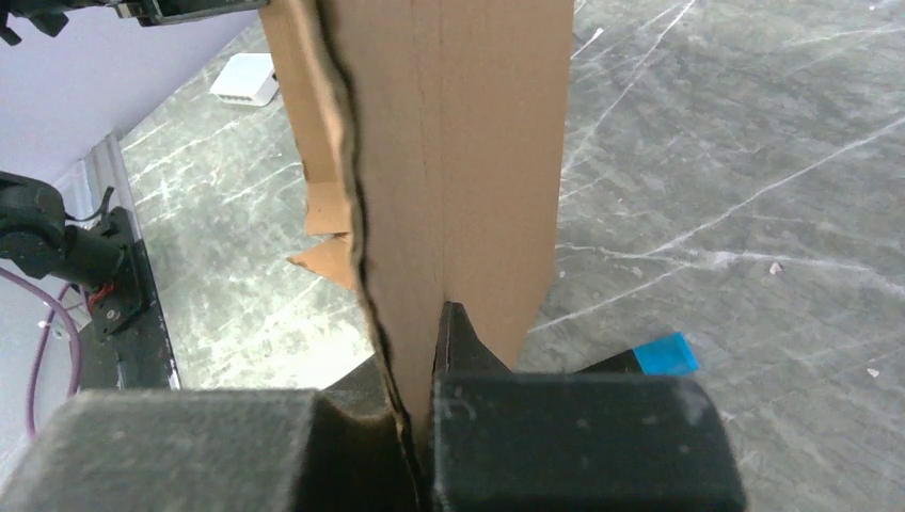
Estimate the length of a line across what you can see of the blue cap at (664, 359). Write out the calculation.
True size ≈ 3.1 cm
Endpoints: (642, 368), (689, 350)
Size in the image = sqrt((689 - 642)^2 + (368 - 350)^2) = 50 px
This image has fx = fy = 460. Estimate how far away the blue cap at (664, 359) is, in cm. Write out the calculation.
Distance = focal length * true size / size in the image = 460 * 3.1 / 50 = 28.5 cm
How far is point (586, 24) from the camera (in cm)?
45.6
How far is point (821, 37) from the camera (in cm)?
35.8
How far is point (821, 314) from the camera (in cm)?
28.3
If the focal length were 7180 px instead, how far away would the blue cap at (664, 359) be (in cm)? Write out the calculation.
Distance = focal length * true size / size in the image = 7180 * 3.1 / 50 = 445.2 cm
